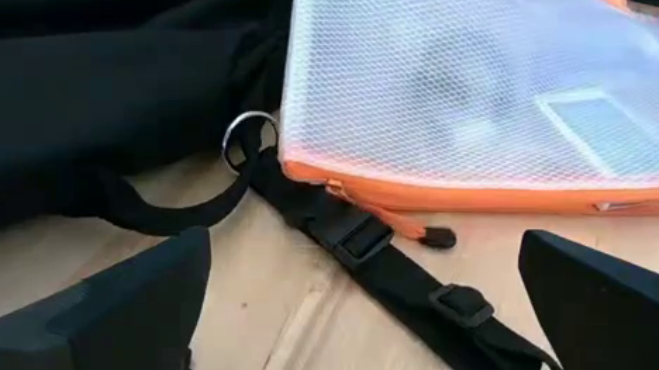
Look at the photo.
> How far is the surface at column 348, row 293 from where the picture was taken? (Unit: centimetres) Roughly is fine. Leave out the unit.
22
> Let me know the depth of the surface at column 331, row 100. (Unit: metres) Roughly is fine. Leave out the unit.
0.23
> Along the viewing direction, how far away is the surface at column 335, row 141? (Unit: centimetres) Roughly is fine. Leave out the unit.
23
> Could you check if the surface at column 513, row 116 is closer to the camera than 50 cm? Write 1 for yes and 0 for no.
1
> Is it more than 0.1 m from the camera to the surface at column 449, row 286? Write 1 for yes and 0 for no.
1
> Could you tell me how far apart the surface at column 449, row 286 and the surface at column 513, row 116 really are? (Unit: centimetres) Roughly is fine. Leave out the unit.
13
